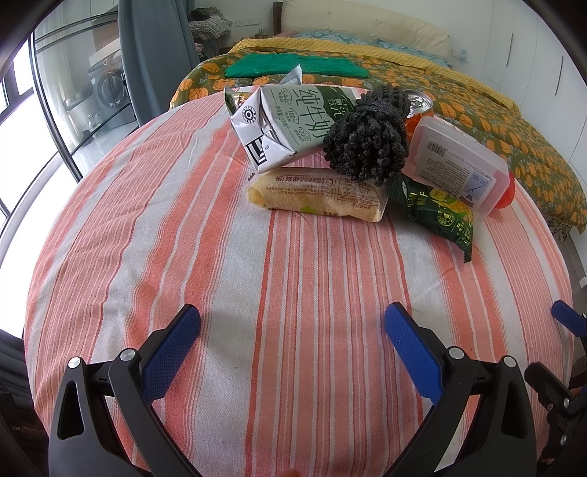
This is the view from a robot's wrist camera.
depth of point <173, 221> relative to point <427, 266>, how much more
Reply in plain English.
2.1 cm, approximately.
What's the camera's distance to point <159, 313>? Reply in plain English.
The camera is 10.9 cm from point <159, 313>.
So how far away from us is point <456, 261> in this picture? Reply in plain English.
The depth is 13.0 cm.
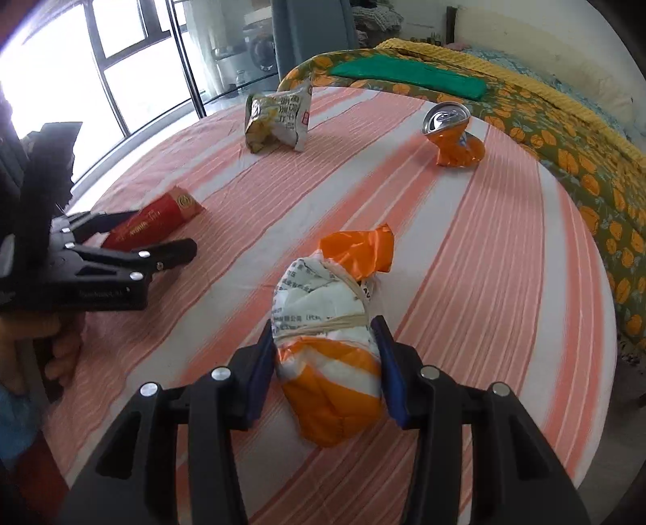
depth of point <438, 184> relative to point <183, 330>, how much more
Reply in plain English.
6.0 cm, approximately.
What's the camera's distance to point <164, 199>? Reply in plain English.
The camera is 17.0 cm from point <164, 199>.
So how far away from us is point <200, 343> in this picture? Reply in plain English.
The depth is 12.7 cm.
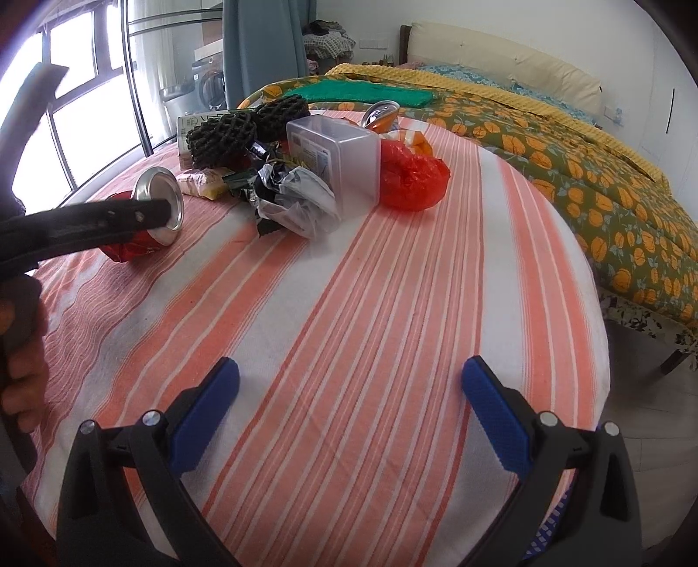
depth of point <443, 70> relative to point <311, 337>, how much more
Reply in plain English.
120.9 cm, approximately.
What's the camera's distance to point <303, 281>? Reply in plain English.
The camera is 14.7 cm from point <303, 281>.
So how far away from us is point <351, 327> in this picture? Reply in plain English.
The depth is 12.8 cm.
